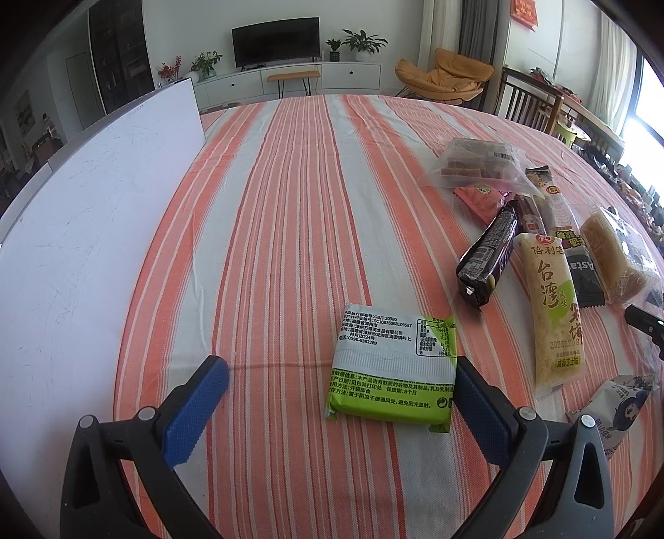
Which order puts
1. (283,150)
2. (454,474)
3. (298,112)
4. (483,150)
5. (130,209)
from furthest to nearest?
(298,112) > (283,150) > (483,150) > (130,209) > (454,474)

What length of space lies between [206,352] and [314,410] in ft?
0.201

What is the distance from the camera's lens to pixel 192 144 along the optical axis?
23.1 centimetres

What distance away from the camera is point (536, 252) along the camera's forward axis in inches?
4.73

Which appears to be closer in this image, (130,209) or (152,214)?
(130,209)

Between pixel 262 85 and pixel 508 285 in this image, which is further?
pixel 262 85

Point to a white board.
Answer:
[83,216]

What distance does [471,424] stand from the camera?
76 millimetres

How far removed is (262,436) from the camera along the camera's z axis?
9.3 centimetres

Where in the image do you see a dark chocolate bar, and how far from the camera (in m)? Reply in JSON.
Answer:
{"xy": [490, 257], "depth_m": 0.125}

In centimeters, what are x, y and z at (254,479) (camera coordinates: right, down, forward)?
(-3.4, 8.3, 8.0)

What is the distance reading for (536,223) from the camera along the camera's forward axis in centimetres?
15.4

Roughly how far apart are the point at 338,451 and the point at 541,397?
111 mm

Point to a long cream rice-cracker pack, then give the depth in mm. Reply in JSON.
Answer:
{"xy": [552, 307], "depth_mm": 105}

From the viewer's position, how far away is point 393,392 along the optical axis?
90mm

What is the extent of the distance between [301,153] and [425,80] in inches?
81.66

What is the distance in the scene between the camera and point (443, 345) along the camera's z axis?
0.329ft

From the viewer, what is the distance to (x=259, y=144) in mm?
252

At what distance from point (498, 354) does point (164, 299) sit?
19.5 centimetres

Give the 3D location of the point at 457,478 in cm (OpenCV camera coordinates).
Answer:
(5.4, 8.6, 7.8)
